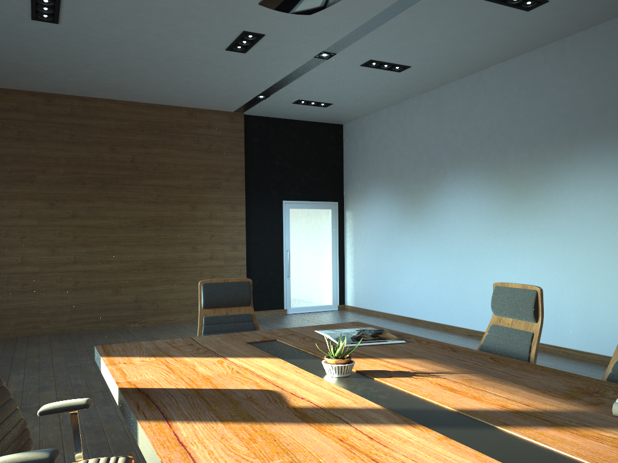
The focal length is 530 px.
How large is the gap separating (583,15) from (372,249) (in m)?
5.19

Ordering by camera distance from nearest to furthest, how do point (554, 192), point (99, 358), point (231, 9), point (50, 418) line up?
point (99, 358) → point (50, 418) → point (231, 9) → point (554, 192)

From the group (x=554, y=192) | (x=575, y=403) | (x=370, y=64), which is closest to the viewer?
(x=575, y=403)

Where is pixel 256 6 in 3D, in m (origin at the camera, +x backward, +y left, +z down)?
(-5.28, 0.52, -2.47)

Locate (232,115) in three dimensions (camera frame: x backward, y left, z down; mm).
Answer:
(-9534, 1361, -2512)

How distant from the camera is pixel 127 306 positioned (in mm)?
8777

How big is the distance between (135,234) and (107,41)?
3432 millimetres

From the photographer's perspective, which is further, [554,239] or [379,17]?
[554,239]

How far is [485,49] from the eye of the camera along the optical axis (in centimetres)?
656

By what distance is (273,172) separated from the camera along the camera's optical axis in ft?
32.8

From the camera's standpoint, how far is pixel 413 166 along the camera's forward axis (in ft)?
28.6

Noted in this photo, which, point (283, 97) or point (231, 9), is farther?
point (283, 97)

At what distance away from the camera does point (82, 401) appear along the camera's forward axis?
2392 mm

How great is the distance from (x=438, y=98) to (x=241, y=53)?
3.22 meters

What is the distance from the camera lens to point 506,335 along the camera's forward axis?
3149 millimetres

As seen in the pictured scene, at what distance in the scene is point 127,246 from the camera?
8.76m

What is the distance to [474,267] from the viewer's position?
7.57 m

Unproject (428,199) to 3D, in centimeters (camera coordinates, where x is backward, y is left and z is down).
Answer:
(-841, -188, -89)

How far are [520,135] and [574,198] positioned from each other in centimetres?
115

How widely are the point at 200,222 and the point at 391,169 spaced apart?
11.3 feet

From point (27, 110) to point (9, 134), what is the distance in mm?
455

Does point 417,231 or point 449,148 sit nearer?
point 449,148

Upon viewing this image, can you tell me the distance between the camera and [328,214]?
1059 cm
